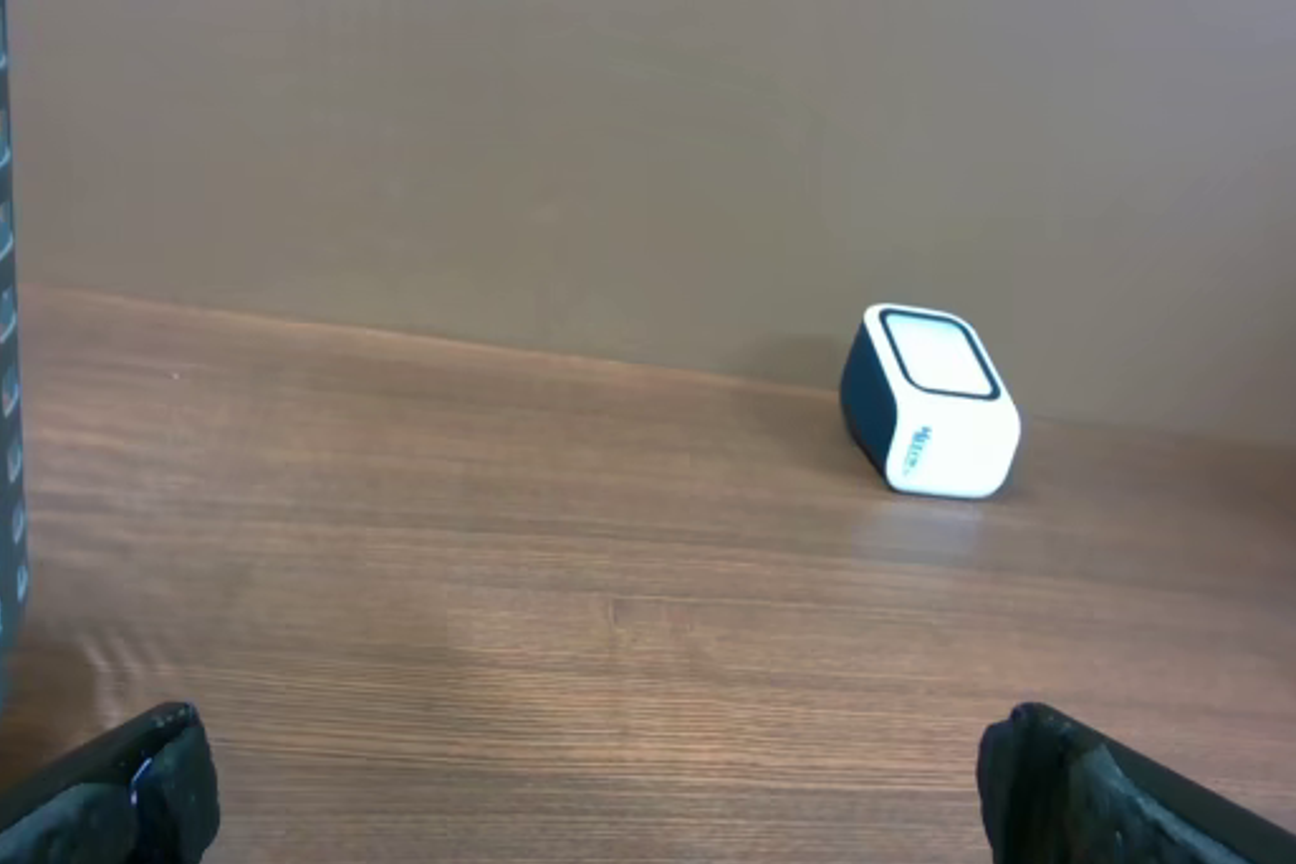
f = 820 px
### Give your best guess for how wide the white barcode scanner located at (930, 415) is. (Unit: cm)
Around 11.5 cm.

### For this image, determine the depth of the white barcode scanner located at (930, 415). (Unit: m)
Around 0.515 m.

